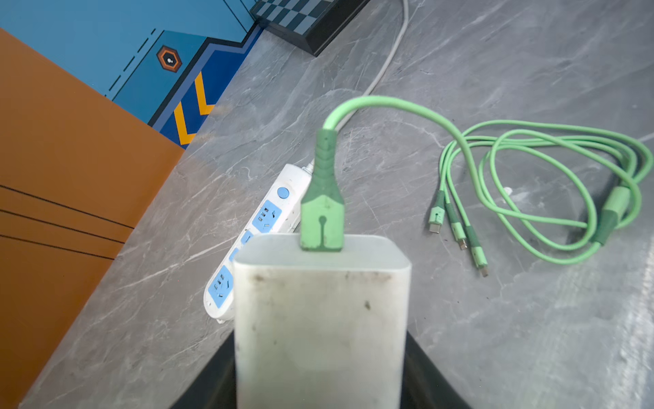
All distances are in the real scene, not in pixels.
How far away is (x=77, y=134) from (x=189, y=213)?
246 mm

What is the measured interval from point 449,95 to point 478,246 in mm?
160

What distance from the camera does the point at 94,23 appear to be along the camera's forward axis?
0.40 metres

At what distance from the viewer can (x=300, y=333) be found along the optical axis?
2.54 inches

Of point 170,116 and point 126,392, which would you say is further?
point 170,116

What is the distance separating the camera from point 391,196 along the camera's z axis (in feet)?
0.78

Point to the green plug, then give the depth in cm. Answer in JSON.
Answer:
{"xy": [322, 221], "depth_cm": 7.6}

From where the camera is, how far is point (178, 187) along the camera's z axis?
469 millimetres

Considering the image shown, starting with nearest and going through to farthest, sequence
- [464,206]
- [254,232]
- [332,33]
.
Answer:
[464,206] < [254,232] < [332,33]

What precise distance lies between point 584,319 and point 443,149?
152 mm

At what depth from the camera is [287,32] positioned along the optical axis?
44.8 centimetres

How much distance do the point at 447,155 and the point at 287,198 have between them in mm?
174

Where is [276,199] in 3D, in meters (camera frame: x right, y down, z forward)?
(-0.053, -0.001, 0.277)

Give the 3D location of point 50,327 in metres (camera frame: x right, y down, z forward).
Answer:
(-0.537, 0.238, 0.456)

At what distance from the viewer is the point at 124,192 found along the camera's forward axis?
0.49 meters

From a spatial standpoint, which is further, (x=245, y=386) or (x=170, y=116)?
(x=170, y=116)

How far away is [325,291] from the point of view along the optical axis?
64mm

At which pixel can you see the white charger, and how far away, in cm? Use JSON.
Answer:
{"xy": [318, 318], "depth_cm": 6.4}

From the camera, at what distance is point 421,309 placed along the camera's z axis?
18.8 cm
